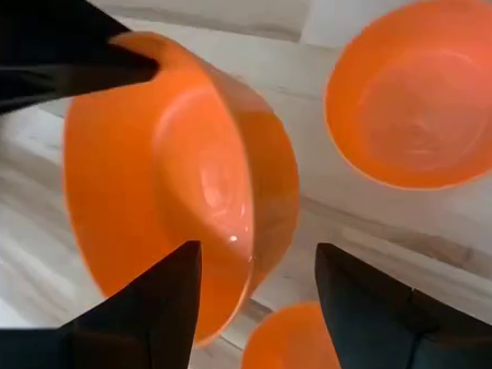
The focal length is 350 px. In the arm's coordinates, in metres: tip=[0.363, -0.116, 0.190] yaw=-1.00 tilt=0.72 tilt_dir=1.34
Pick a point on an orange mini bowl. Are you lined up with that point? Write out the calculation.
Orange mini bowl: pixel (438, 86)
Going straight down, the gripper lands at: (265, 261)
Gap right in the picture: about 0.050 m
Gap up in the picture: about 0.119 m
Picture right, in the arm's axes = (cos(yaw), sin(yaw)) = (cos(-1.00), sin(-1.00)) = (0.540, -0.841)
Picture up, in the arm's axes = (-sin(yaw), cos(yaw)) = (0.841, 0.540)
Move = gap right * picture right + gap up * picture up = 0.050 * (0.540, -0.841) + 0.119 * (0.841, 0.540) = (0.127, 0.022) m
Target = tip + move = (0.363, -0.116) + (0.127, 0.022) = (0.490, -0.094) m
Length of the move = sqrt(0.127^2 + 0.022^2) = 0.129 m
Lined up (within 0.02 m)? 0.129 >= 0.02, so no
